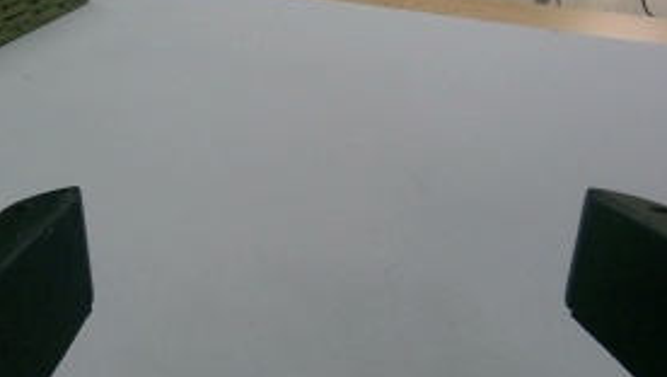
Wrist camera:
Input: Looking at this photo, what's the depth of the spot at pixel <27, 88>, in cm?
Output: Around 38.2 cm.
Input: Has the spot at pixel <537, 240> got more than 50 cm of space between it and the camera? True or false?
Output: false
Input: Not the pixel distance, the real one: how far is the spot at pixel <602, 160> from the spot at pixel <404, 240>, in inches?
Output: Roughly 5.0 in.
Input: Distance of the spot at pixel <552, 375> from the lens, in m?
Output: About 0.209 m from the camera.
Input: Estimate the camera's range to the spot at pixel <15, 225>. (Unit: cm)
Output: It's about 7.3 cm away.
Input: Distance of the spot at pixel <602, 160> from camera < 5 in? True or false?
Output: false
